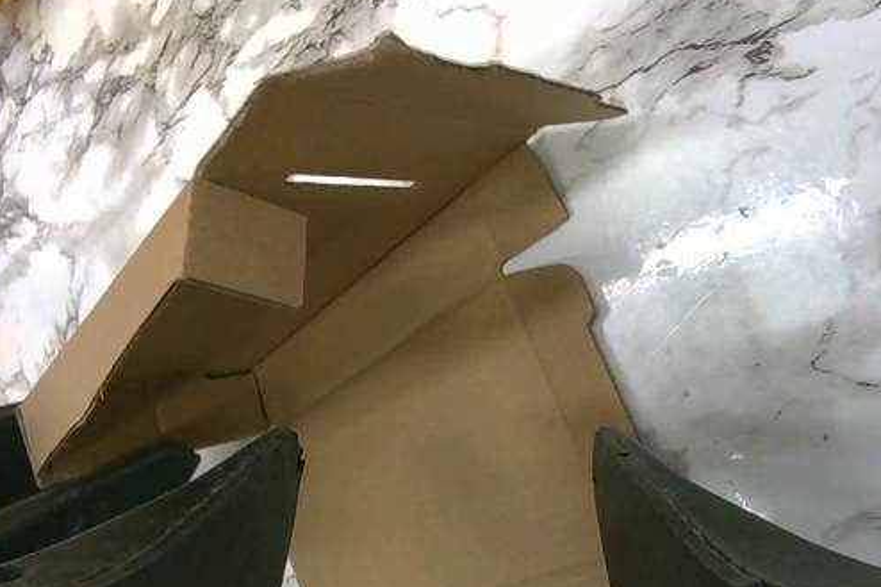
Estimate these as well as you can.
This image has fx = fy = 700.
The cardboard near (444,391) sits 208 millimeters from the camera.
